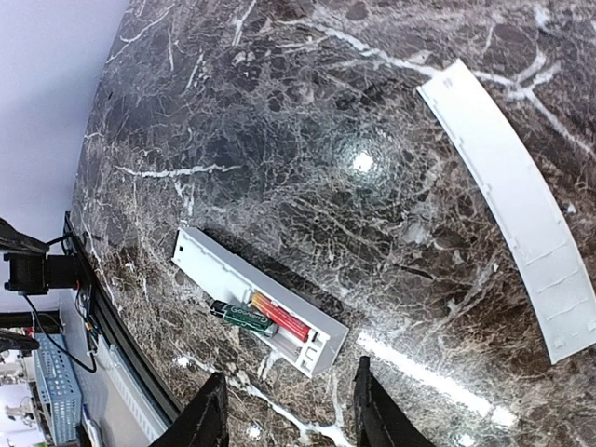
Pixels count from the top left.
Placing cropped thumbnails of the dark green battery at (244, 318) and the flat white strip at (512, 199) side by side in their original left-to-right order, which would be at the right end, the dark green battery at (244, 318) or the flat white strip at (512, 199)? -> the flat white strip
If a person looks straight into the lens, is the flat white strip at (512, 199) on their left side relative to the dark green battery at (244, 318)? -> yes
